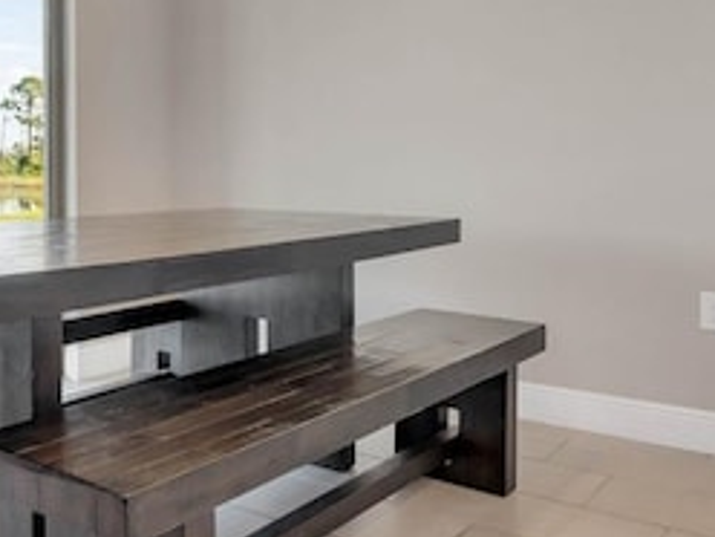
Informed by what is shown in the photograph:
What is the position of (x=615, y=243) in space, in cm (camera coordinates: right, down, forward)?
(83, -10, 318)

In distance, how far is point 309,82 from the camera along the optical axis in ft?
12.1

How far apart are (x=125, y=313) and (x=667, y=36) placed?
1962mm

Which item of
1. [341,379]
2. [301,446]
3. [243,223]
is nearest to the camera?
[301,446]

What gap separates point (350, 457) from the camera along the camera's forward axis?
8.85 ft

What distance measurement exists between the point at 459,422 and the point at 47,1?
237 centimetres

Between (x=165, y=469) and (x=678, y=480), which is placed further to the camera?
(x=678, y=480)

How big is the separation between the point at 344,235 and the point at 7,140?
1916mm

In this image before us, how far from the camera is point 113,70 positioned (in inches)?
146

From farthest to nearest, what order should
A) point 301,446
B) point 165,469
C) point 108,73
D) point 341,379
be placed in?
point 108,73 > point 341,379 > point 301,446 > point 165,469

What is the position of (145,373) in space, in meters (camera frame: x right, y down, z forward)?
(-0.72, 0.35, 2.91)

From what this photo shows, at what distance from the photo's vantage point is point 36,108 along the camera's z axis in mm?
3483

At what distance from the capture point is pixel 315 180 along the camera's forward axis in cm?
370

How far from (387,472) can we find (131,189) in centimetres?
207

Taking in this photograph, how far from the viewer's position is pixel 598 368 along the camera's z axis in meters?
3.26

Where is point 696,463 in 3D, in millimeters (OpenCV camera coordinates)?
(987, 570, 3022)

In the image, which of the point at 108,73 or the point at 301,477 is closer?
the point at 301,477

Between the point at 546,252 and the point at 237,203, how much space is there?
1.35m

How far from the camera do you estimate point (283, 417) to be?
1.70m

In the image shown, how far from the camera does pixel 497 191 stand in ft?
11.0

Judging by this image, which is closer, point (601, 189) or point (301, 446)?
point (301, 446)

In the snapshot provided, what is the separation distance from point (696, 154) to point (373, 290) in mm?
1252

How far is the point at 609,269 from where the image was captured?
10.5 feet
